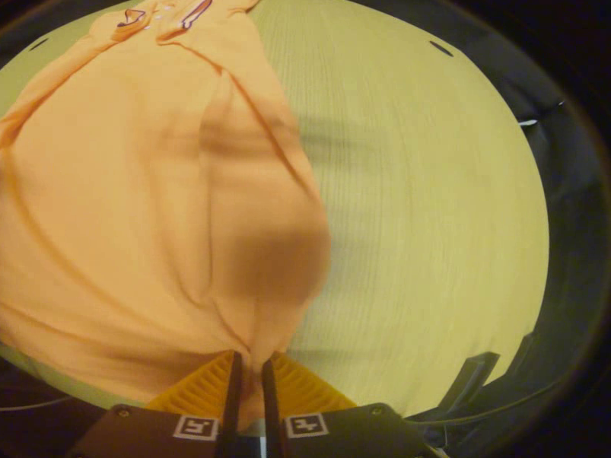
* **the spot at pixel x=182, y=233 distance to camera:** 116 mm
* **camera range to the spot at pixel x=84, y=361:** 87 mm
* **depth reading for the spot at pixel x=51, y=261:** 88 mm
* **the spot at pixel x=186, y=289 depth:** 114 mm
